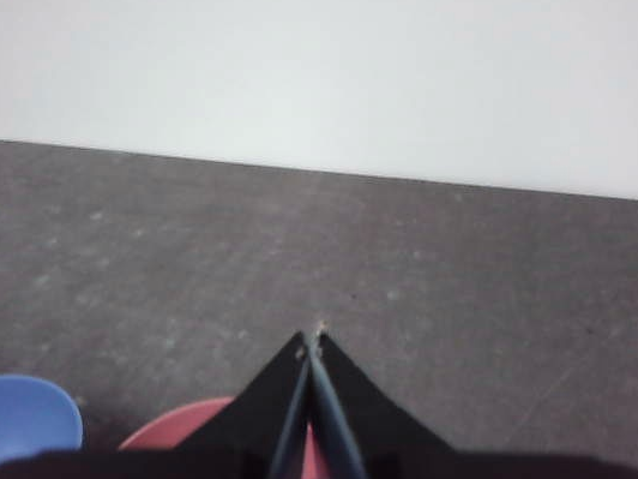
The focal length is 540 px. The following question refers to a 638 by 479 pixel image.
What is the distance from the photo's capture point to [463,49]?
27.34 inches

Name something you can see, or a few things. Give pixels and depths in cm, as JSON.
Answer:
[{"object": "red bowl", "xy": [175, 425], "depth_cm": 35.4}]

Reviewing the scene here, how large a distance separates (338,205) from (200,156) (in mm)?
271

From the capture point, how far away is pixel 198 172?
823mm

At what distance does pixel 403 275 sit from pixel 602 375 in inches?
8.26

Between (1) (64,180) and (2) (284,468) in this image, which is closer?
(2) (284,468)

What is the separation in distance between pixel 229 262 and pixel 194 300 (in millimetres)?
73

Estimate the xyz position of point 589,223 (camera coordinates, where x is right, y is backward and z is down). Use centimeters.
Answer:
(33.5, -67.8, -1.9)

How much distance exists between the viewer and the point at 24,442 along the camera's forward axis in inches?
15.47

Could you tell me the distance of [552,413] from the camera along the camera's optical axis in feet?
1.433

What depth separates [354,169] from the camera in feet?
2.674

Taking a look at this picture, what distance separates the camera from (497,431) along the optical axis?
423 mm

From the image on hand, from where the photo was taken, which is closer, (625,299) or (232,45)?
(625,299)

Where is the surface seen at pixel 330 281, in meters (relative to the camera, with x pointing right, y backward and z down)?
(0.012, -0.586, 0.046)

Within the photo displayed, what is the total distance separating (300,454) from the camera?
113 millimetres

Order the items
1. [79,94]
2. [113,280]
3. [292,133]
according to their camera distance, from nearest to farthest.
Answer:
[113,280] < [292,133] < [79,94]

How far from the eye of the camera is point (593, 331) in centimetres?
51.5

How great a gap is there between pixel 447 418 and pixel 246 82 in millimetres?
552
